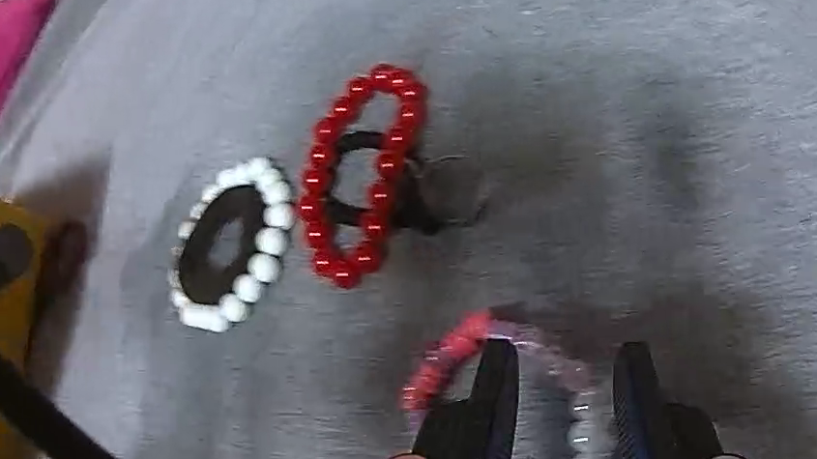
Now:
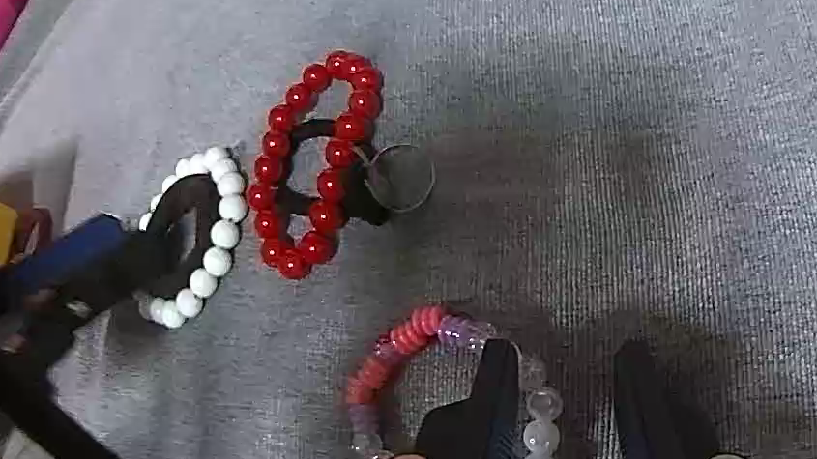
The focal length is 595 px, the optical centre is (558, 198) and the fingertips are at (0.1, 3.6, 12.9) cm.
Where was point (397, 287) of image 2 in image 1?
[451, 294]
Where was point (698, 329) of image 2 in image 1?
[742, 330]
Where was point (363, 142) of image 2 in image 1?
[412, 153]
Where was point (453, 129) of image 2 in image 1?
[501, 140]
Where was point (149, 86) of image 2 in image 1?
[184, 97]
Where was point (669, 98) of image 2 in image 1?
[710, 107]
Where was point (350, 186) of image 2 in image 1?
[401, 197]
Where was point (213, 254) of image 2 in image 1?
[259, 260]
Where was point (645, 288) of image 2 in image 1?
[691, 291]
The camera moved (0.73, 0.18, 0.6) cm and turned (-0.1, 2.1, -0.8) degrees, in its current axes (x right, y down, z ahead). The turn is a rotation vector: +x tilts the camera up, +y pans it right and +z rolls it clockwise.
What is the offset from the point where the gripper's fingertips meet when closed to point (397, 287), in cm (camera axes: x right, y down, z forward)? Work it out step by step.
Match in image 1: (451, 294)
Lens distortion: too large to triangulate
Estimated depth: about 15.5 cm
Right of the camera = (x - centre x) * depth / focal length = (397 - 558) * 15.5 / 595 = -4.2 cm
Down from the camera = (y - centre y) * depth / focal length = (287 - 198) * 15.5 / 595 = 2.3 cm
Offset = (right, down, depth) - fingertips = (-4.2, 2.3, 15.5) - (0.1, 3.6, 12.9) = (-4.3, -1.3, 2.6) cm
Is that point where the fingertips would close? no
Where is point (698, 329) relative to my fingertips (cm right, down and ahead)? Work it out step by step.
Match in image 1: (742, 330)
Lens distortion: too large to triangulate
Estimated depth: about 12.9 cm
Right of the camera: about 3.2 cm
Down from the camera: about 2.9 cm
Offset = (right, down, depth) - fingertips = (3.2, 2.9, 12.9) - (0.1, 3.6, 12.9) = (3.1, -0.7, 0.0) cm
Is that point where the fingertips would close? maybe
